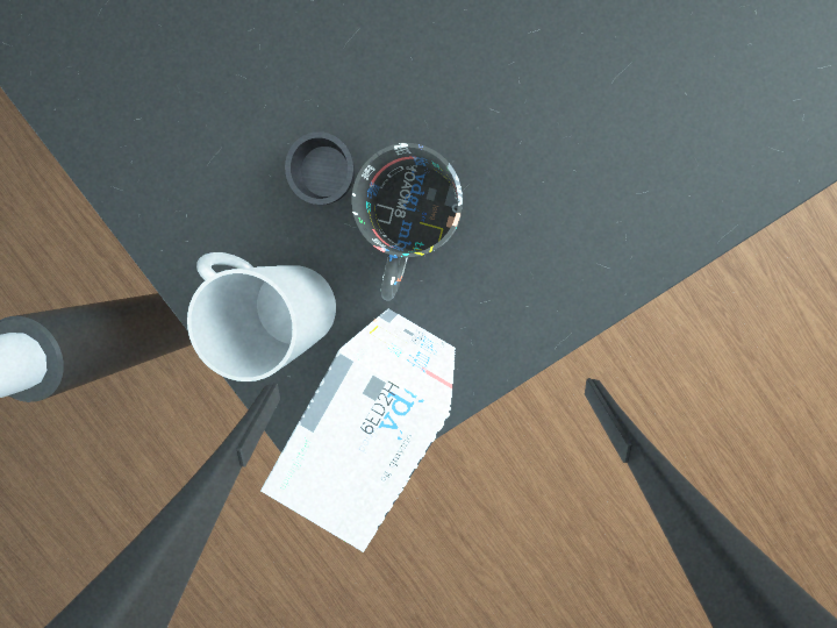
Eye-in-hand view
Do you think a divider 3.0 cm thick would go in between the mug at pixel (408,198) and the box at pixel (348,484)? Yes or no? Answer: no
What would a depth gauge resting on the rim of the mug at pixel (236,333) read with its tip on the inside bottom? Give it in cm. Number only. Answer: 10.3
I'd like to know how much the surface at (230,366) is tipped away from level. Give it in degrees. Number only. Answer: 90
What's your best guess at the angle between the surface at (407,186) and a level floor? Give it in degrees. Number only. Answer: 0
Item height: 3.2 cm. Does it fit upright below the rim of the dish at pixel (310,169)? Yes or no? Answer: no
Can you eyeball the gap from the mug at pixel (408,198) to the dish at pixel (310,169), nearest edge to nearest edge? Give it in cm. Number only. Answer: 2.0
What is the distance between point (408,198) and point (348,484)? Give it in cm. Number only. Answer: 24.9
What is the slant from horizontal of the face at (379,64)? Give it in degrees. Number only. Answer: 0
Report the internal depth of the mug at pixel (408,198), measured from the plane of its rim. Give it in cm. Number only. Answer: 7.5
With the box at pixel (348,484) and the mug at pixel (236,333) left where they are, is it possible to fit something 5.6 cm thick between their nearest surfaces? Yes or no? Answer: no
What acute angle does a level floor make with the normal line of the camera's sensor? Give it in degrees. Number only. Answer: 80
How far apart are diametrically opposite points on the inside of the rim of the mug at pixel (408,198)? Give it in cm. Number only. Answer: 7.6
